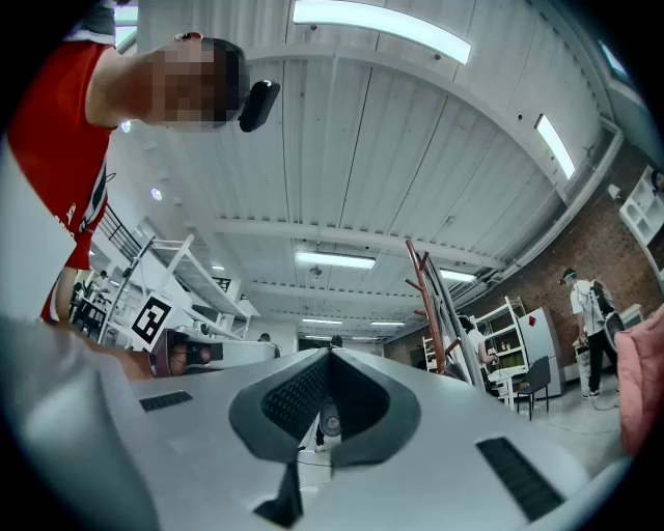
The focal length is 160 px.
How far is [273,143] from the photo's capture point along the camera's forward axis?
4.282 ft

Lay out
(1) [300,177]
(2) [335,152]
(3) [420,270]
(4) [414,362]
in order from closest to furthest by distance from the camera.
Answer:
(3) [420,270] → (2) [335,152] → (1) [300,177] → (4) [414,362]

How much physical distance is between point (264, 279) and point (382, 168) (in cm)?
316.1

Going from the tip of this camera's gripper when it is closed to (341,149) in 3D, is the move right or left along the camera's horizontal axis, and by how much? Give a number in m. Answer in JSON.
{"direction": "right", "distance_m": 0.102}

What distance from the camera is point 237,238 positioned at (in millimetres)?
2376

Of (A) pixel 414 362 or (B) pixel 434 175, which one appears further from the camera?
(A) pixel 414 362

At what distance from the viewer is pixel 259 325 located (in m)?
4.952

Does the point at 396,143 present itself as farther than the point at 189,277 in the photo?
No

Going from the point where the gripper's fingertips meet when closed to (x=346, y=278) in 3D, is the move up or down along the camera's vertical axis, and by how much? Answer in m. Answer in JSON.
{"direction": "down", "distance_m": 0.221}

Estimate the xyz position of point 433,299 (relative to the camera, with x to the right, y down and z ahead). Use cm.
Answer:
(44.3, 14.9, 61.2)

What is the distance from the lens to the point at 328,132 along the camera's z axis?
122.6 centimetres

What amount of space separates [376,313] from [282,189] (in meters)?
4.299

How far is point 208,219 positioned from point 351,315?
448.3 cm

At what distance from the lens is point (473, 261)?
2365mm

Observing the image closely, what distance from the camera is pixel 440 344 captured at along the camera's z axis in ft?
1.503

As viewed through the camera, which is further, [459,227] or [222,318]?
[222,318]

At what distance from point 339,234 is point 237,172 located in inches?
59.91

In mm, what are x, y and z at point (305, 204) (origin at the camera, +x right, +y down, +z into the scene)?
(-342, -773, 1905)

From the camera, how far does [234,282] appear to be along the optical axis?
288.7cm

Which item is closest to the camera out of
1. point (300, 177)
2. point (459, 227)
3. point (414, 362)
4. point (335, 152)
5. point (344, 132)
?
point (344, 132)

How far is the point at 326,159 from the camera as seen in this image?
143.7 centimetres

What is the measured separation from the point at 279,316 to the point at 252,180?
4073 millimetres

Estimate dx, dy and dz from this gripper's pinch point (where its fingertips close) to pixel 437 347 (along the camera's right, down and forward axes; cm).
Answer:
(38.1, 24.2, 35.2)

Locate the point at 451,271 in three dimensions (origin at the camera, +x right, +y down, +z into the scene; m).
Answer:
(2.065, 0.101, 2.325)

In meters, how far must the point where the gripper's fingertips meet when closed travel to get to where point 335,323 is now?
4.967

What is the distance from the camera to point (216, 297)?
5.995 ft

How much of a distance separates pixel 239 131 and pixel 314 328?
538.3cm
